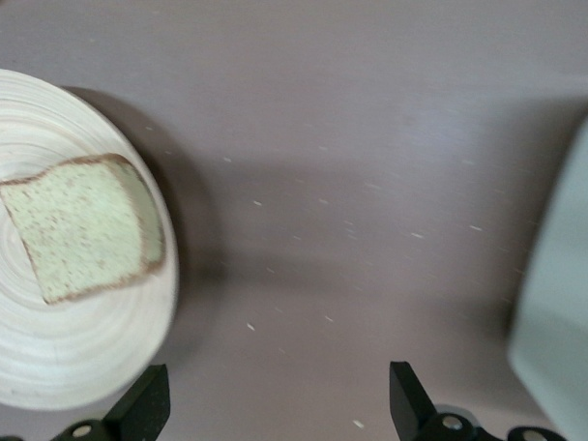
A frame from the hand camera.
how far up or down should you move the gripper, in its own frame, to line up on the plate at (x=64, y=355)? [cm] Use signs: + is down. 8.4
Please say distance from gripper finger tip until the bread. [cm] 23.8
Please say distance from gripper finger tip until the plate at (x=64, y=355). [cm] 31.2
